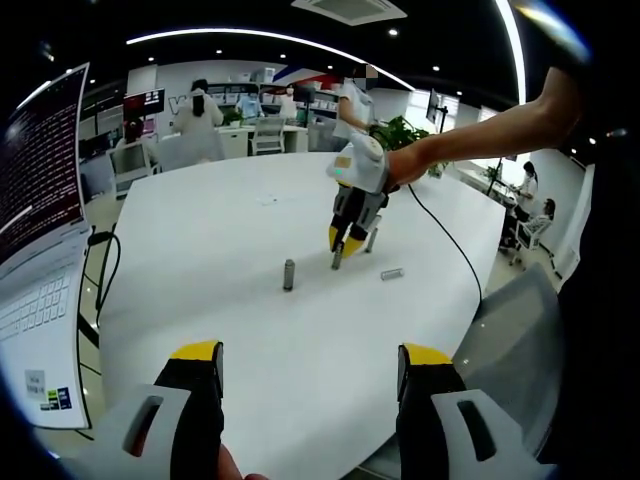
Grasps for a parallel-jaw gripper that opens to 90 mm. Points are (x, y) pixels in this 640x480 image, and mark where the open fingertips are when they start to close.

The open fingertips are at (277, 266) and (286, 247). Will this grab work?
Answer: No

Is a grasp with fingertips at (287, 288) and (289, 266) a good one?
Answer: Yes

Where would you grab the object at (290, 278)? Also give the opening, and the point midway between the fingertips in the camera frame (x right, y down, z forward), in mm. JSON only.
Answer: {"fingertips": [[278, 274], [300, 279]], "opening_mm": 35, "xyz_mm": [-40, 42, 323]}

